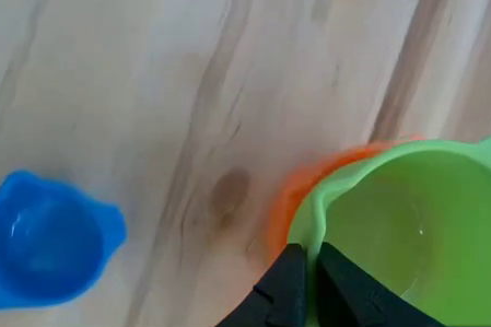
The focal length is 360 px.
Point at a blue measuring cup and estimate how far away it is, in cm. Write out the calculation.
Pixel: (14, 253)
Edges: (13, 174), (25, 307)
Apparent span = sqrt((25 - 13)**2 + (307 - 174)**2) = 134 px
Actual span ~ 5.7 cm
Distance = focal length * actual span / apparent span = 360 * 5.7 / 134 = 15.3 cm
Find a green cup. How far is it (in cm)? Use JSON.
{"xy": [420, 209], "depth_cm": 14.7}
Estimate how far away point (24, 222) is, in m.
0.158
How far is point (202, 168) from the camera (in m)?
0.186
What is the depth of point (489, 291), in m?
0.132
